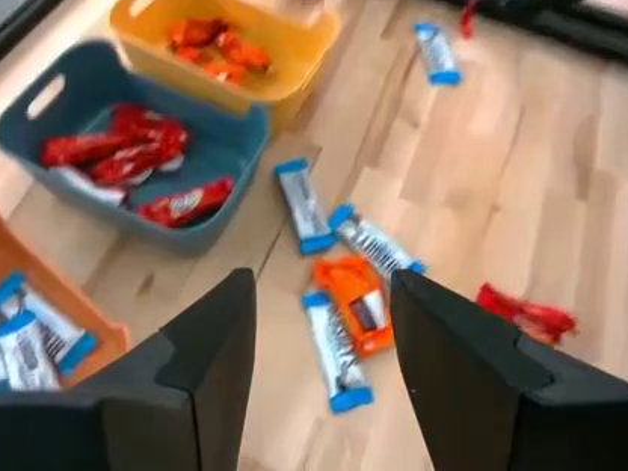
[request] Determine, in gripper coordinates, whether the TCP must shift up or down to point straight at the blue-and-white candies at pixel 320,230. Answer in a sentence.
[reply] To aim directly at the blue-and-white candies at pixel 320,230, the end effector must shift, in its own frame, down.
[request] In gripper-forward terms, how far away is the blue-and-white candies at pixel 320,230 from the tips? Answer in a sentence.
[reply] Only counting the approach direction, the blue-and-white candies at pixel 320,230 is forward of the fingertip plane by 0.311 m.
